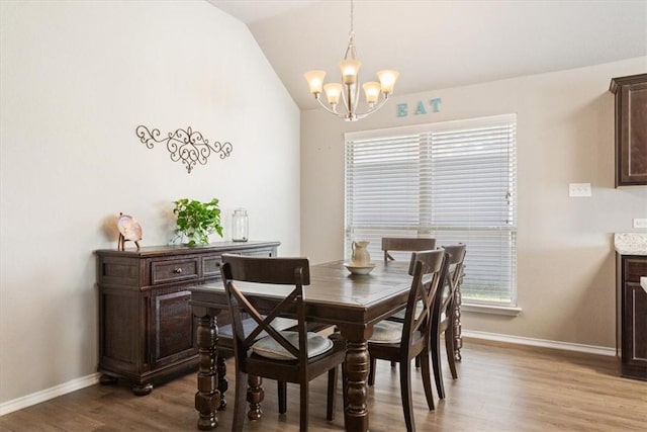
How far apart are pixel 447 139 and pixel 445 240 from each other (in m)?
1.03

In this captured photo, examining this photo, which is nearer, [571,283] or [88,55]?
[88,55]

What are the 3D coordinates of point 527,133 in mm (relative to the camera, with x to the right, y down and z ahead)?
(1874, -763, 3881)

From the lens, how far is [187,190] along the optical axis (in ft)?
12.0

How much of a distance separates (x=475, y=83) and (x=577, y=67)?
0.85 m

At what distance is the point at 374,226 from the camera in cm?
471

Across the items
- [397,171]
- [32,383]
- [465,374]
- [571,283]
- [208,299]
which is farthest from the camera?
[397,171]

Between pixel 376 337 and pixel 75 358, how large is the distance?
6.81 ft

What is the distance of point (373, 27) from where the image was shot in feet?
12.7

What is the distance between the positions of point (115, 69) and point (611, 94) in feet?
13.0

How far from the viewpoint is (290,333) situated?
2.35 m

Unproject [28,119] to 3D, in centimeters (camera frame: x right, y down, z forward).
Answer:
(-183, -60, 262)

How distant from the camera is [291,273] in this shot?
183 cm

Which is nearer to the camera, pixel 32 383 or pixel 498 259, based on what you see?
pixel 32 383

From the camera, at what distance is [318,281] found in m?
2.43

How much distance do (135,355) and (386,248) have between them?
2.13 meters

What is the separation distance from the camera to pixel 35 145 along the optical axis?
2.65m

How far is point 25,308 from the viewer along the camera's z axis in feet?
8.59

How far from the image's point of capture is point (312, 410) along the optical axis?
254 centimetres

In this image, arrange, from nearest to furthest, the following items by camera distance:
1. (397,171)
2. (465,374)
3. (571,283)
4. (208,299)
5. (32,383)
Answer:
1. (208,299)
2. (32,383)
3. (465,374)
4. (571,283)
5. (397,171)

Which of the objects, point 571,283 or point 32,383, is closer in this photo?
point 32,383

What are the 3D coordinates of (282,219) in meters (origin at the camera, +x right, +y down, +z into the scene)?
(-0.47, 0.04, 4.88)

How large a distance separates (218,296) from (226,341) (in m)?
0.34
